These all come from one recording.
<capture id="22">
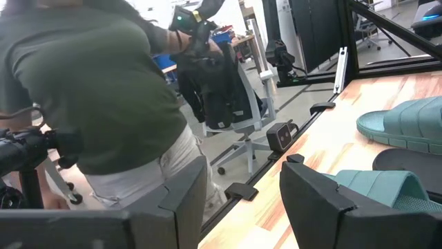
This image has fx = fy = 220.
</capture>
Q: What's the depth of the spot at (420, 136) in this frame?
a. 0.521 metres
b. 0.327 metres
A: b
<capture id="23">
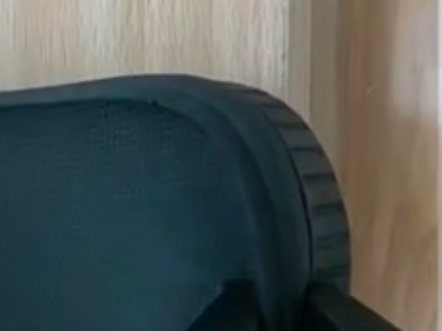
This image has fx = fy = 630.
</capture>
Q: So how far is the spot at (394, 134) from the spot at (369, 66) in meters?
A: 0.019 metres
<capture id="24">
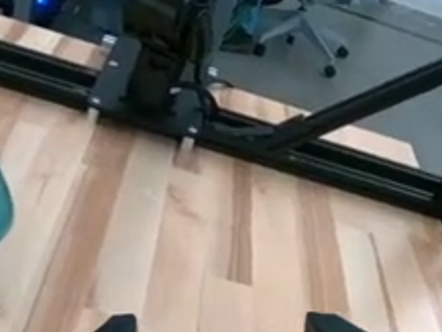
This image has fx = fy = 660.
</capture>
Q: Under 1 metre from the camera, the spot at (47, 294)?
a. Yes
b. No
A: a
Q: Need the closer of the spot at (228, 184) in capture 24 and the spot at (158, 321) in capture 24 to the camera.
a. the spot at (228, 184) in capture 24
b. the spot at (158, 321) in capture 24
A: b
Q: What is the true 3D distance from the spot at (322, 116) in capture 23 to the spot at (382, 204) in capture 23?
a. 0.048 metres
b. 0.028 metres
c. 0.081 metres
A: b
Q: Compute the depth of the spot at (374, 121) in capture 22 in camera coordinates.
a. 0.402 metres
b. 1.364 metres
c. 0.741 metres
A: a
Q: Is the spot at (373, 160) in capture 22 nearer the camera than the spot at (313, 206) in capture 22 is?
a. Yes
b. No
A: b
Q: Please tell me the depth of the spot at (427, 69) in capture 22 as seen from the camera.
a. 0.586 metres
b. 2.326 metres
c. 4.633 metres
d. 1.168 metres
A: a
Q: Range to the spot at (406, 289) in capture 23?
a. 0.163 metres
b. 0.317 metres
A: a
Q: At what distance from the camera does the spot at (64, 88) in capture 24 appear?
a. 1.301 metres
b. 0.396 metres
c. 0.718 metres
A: c
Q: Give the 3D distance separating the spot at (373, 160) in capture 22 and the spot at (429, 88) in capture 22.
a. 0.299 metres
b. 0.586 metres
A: a
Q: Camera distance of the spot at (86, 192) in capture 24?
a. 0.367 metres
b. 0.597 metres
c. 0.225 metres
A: b
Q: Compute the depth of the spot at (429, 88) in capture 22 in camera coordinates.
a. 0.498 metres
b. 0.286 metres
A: a
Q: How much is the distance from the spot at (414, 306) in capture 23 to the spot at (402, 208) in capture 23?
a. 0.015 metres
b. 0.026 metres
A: b
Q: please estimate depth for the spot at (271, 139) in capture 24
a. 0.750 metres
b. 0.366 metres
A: a
